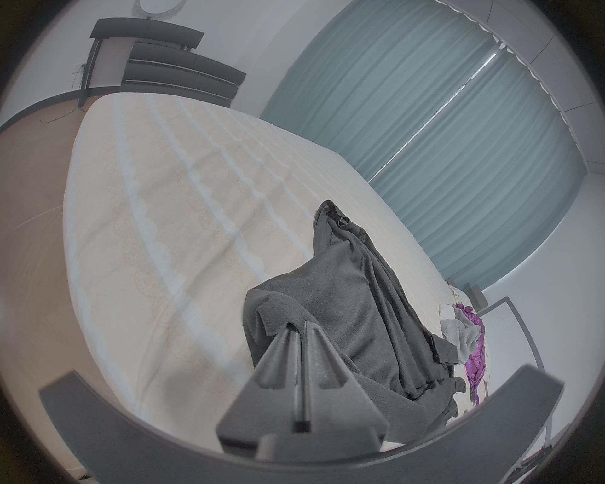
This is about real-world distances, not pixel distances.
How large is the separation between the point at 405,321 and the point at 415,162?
1.54m

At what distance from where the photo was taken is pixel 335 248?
0.794 feet

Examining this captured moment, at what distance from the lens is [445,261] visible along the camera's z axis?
4.314 ft

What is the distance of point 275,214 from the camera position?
232mm

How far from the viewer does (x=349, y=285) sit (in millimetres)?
217

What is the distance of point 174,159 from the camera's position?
0.17m

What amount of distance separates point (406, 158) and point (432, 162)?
234 millimetres

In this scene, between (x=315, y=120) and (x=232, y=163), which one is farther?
(x=315, y=120)

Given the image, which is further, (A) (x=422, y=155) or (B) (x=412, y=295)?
(A) (x=422, y=155)

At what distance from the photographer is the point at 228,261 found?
0.15 m

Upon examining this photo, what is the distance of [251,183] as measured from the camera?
0.792ft

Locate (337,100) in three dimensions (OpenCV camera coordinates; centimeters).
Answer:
(36.2, -143.8, 131.7)

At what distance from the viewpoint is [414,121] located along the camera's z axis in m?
1.06

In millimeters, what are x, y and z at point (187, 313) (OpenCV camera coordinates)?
(-84, 52, 99)

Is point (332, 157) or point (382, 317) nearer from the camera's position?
point (382, 317)

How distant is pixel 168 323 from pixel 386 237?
1.952 feet

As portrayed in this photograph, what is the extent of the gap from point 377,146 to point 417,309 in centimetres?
149.9

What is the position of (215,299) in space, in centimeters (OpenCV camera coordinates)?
(-7.0, 4.6, 11.8)

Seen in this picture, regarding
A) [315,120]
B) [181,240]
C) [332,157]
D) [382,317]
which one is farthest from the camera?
[315,120]

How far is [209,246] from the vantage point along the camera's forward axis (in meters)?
0.14

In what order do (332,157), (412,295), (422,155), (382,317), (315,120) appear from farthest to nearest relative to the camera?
(315,120), (422,155), (332,157), (412,295), (382,317)

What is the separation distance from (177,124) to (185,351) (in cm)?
35.3

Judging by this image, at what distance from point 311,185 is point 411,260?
51.5cm
